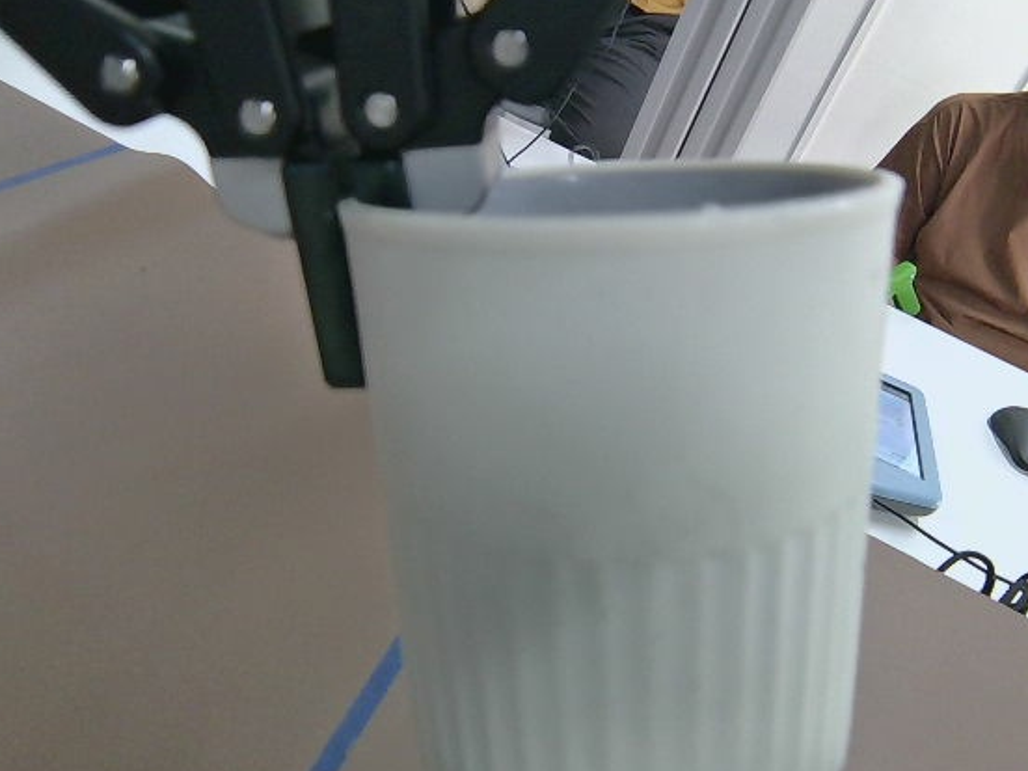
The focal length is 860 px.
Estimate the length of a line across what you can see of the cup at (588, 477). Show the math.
True size ≈ 8.1 cm
Edges: (382, 477), (868, 477)
Apparent size = 868 − 382 = 486 px
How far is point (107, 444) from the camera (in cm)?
43.7
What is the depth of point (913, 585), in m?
0.57
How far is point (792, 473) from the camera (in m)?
0.13
